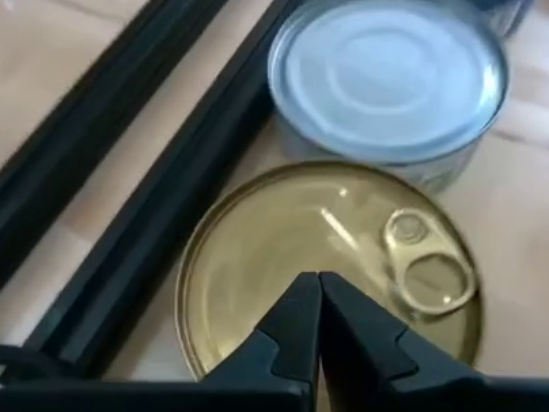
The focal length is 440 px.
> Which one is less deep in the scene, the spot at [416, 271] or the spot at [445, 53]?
The spot at [416, 271], by the look of it.
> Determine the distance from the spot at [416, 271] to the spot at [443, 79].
7.2 cm or so.
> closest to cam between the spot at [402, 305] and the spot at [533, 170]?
The spot at [402, 305].
